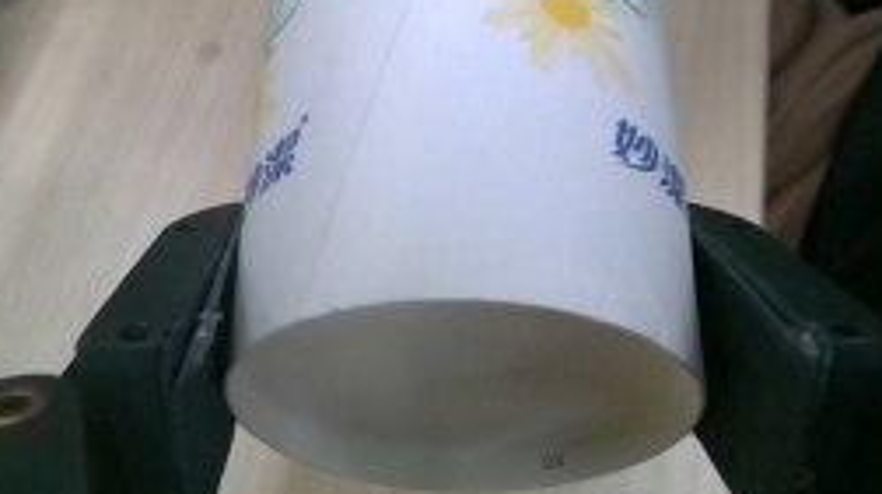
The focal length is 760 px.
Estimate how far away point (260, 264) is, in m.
0.072
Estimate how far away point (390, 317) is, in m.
0.063
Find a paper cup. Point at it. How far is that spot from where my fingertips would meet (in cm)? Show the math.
Where the fingertips would meet: at (446, 260), depth ≈ 11.4 cm
Paper cup: at (467, 359), depth ≈ 6.8 cm
Ahead = object depth - fingertip depth = 6.8 - 11.4 = -4.6 cm
Right of the fingertips ≈ -0.2 cm
Down from the fingertips ≈ 0.6 cm
Straight-line distance = √(ahead² + right² + down²) = √((-4.6)² + (-0.2)² + 0.6²) = 4.6 cm
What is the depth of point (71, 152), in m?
0.177
